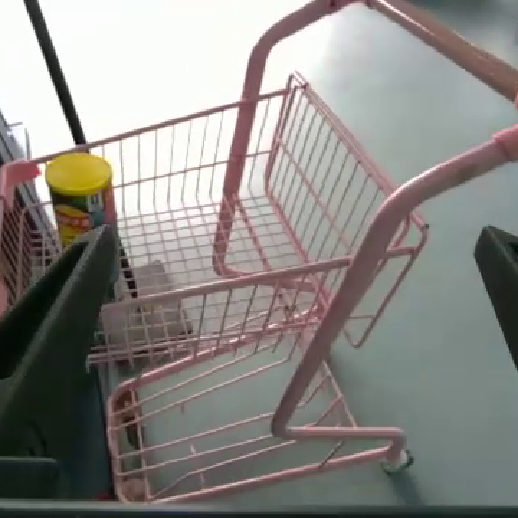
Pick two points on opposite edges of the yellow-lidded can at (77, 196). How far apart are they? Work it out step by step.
Real size: about 6.2 cm
Endpoints: (52, 203), (111, 188)
Apparent size = sqrt((111 - 52)^2 + (203 - 188)^2) = 61 px
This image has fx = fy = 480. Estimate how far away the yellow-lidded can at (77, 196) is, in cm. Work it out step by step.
Depth = focal length * real size / apparent size = 480 * 6.2 / 61 = 48.8 cm
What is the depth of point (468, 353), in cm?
137.2
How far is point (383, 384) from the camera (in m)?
1.313
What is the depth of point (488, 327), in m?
1.421
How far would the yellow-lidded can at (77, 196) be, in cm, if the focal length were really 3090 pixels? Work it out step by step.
Depth = focal length * real size / apparent size = 3090 * 6.2 / 61 = 314.1 cm
